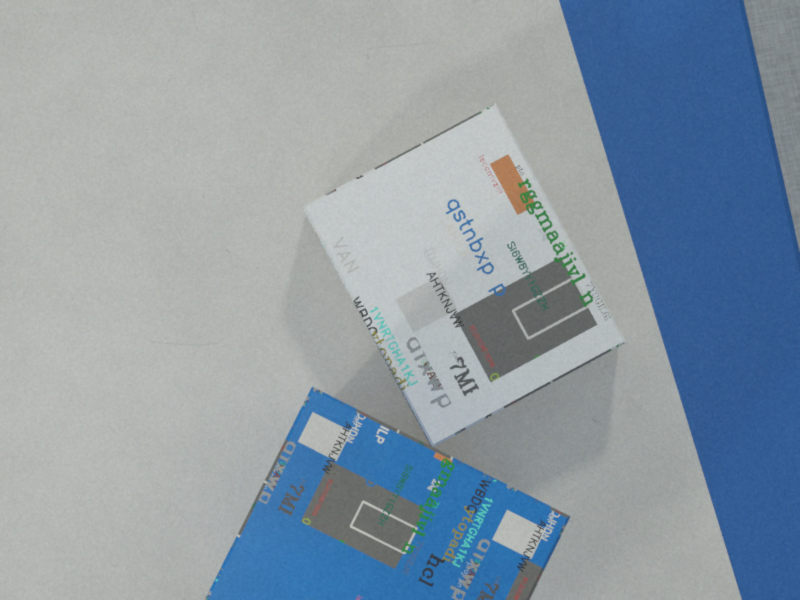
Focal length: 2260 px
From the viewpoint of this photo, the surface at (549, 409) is 748 mm away.
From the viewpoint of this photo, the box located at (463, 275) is 725 mm away.
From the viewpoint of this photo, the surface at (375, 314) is 724 mm away.
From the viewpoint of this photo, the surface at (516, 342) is 724 mm away.
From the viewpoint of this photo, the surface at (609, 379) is 749 mm away.
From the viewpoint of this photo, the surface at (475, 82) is 755 mm away.
